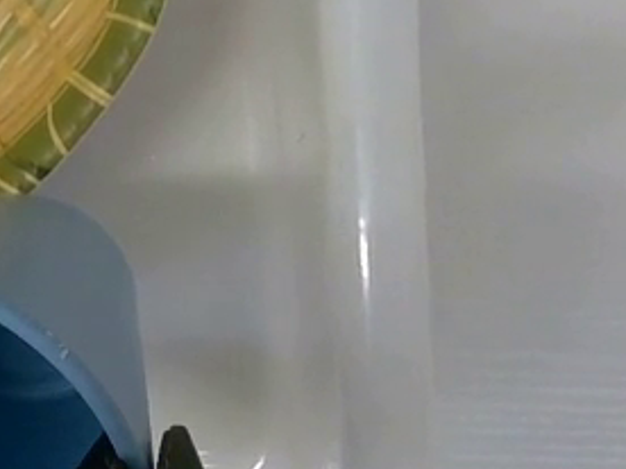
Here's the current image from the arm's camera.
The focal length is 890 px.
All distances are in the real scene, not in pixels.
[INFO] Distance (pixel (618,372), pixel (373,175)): 162 millimeters
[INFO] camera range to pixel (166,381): 298 millimeters
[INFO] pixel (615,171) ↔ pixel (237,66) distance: 125 millimeters
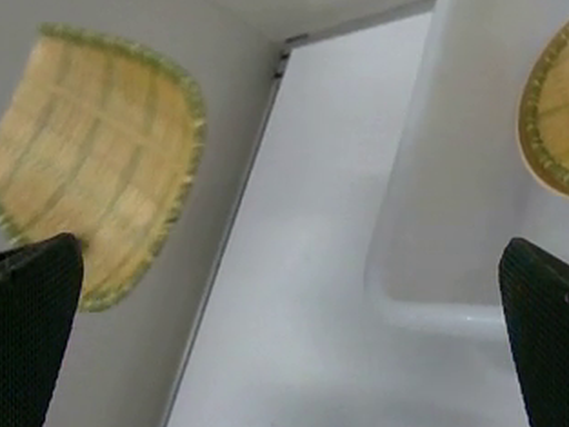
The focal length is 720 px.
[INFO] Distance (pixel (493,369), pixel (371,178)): 252 millimeters
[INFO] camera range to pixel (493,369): 538 millimeters
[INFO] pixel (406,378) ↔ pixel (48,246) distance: 499 millimeters
